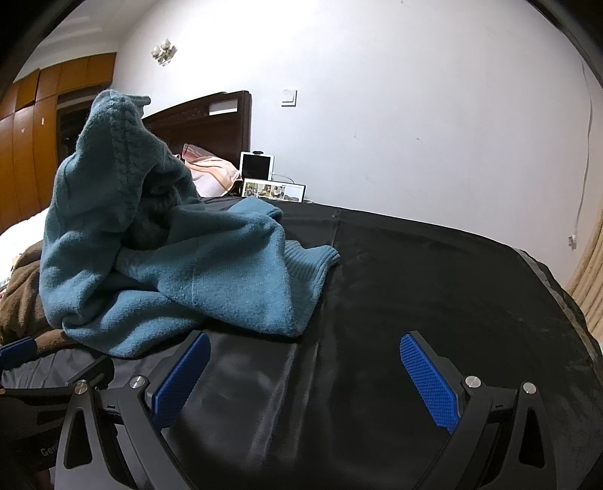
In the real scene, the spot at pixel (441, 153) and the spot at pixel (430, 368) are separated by 100 cm, point to point.
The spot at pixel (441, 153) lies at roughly 77 cm from the camera.
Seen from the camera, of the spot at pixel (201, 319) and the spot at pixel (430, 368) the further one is the spot at pixel (201, 319).
